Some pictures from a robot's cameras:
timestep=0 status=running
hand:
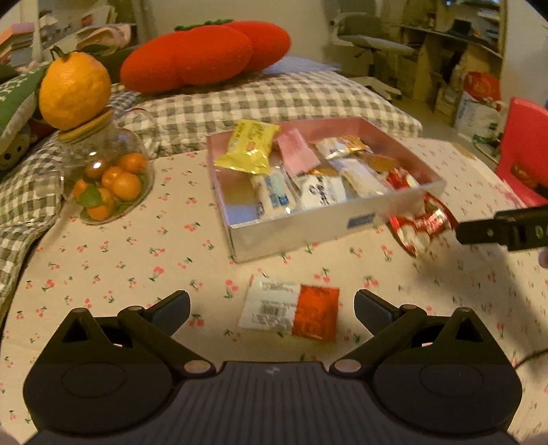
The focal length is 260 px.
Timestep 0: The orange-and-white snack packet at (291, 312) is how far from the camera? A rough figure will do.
Roughly 19 centimeters
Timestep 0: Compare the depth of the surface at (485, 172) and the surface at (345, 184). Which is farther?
The surface at (485, 172)
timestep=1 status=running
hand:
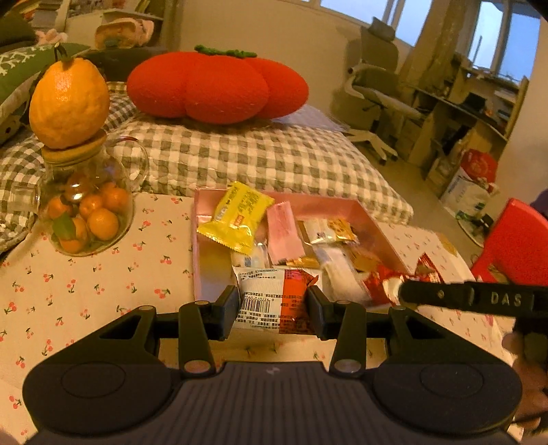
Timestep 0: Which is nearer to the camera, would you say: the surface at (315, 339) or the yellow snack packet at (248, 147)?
The surface at (315, 339)
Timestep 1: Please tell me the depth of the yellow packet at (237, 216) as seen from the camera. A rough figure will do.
Roughly 29 centimeters
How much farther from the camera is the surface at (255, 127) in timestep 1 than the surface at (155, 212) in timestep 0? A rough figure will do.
17 centimeters
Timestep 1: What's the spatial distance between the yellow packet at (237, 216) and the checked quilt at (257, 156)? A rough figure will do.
Roughly 15 centimeters
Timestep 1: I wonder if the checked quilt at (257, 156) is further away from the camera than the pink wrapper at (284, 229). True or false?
True
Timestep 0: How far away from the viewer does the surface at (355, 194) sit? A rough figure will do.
Roughly 28 centimeters
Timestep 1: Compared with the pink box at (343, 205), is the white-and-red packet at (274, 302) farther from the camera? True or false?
False
